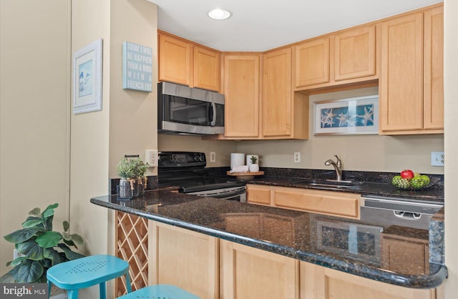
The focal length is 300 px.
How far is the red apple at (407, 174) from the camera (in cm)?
247.7
